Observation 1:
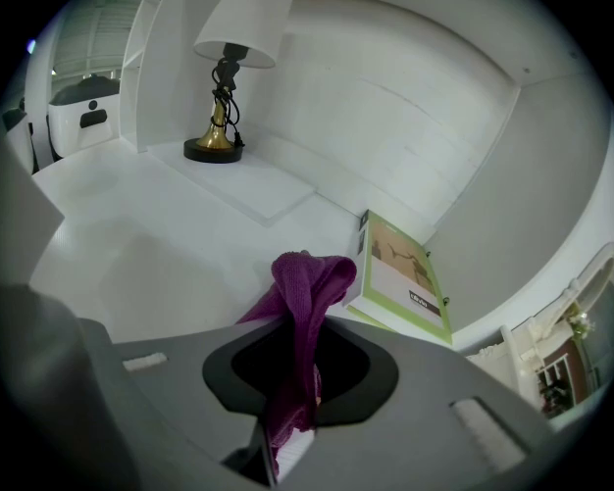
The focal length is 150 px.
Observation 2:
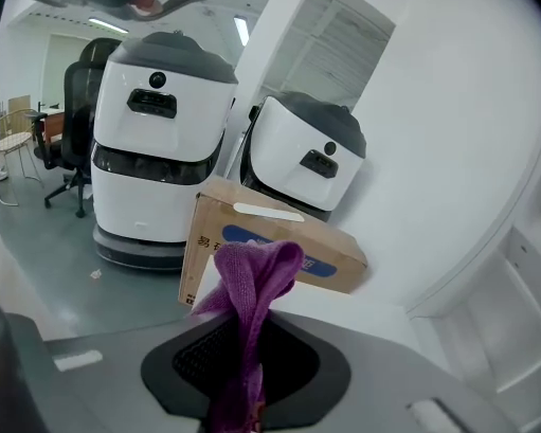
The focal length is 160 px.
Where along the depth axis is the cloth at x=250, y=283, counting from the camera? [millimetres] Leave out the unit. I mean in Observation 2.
95
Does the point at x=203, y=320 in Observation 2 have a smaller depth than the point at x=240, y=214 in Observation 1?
Yes.
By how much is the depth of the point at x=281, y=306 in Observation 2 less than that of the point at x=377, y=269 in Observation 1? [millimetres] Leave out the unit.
25
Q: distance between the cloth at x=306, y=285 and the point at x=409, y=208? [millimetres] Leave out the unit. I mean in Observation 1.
314
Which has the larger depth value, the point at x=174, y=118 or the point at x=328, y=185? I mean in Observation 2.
point at x=328, y=185
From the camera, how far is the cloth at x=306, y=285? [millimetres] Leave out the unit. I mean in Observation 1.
99
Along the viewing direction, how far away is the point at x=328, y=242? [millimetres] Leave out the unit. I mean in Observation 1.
215
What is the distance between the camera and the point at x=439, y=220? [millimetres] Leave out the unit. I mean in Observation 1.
269
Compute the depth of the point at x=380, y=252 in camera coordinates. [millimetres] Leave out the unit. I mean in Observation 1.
197
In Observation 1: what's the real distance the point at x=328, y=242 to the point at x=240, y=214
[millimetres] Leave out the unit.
128
